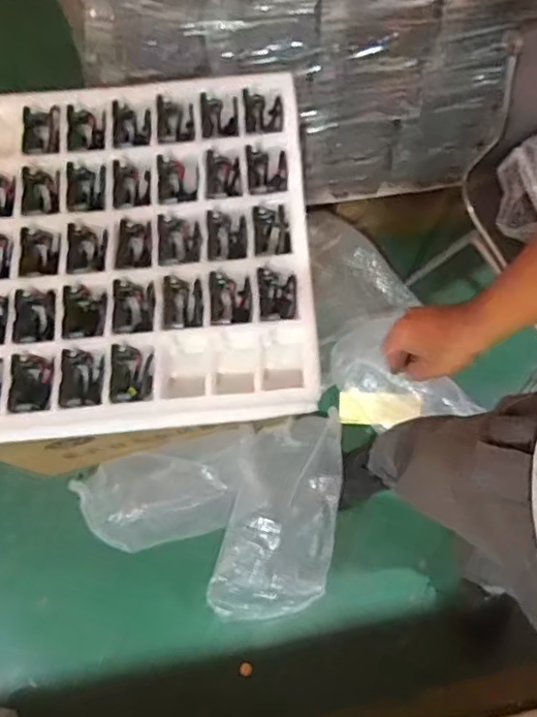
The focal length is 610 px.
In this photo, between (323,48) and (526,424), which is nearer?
(526,424)

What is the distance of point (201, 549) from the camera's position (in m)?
1.406

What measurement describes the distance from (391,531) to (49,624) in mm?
774

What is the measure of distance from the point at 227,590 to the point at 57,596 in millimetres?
387

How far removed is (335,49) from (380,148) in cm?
27.6

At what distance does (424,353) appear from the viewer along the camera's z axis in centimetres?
63.7

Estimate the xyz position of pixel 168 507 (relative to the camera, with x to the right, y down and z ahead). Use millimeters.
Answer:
(-201, 303, 1227)

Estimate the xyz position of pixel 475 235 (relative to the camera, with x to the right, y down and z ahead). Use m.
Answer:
(0.376, -0.223, 1.103)

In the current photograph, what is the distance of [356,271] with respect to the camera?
4.732 feet

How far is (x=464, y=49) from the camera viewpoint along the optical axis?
1065 millimetres

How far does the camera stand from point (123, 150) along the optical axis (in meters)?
0.945

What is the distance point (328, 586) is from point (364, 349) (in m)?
0.531

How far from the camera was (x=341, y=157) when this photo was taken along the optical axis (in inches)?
51.22

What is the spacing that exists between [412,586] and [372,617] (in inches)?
4.35

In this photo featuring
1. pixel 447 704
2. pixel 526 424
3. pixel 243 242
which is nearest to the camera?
pixel 526 424

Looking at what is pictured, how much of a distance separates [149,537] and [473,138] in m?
1.062

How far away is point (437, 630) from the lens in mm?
1314

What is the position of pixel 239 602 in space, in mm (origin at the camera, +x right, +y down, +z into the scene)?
(-58, 488, 1193)

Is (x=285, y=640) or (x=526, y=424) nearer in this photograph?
(x=526, y=424)

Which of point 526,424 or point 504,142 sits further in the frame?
point 504,142

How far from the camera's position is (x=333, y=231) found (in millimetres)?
1450

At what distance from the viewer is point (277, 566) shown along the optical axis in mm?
1221

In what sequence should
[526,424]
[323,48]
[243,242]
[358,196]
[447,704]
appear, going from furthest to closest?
[358,196]
[447,704]
[323,48]
[243,242]
[526,424]
